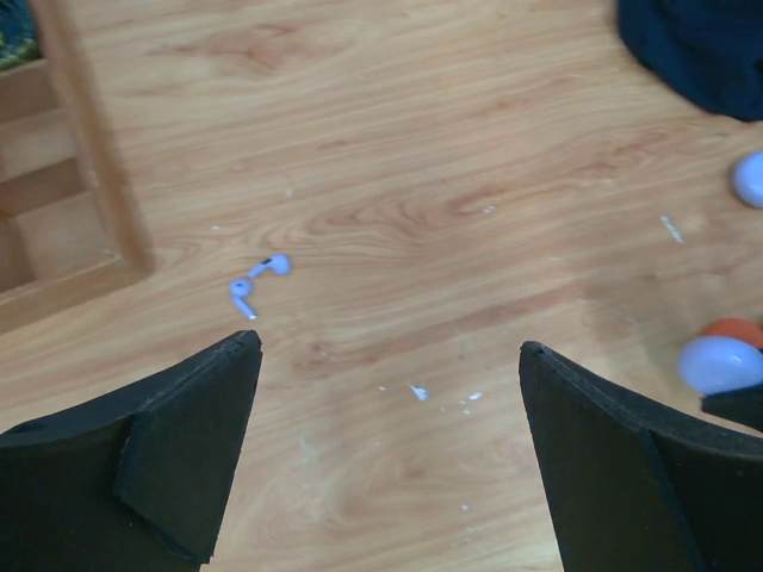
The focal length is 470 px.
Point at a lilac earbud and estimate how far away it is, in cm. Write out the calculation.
Pixel: (240, 288)
Opposite edges: (239, 279), (243, 313)
Apparent size = sqrt((243 - 239)**2 + (313 - 279)**2) = 34 px
Physical size ~ 2.6 cm
Depth = focal length * physical size / apparent size = 470 * 2.6 / 34 = 35.9 cm
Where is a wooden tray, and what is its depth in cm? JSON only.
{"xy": [73, 244], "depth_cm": 36.2}
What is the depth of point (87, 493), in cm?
6.7
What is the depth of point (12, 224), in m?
0.36
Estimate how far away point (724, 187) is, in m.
0.40
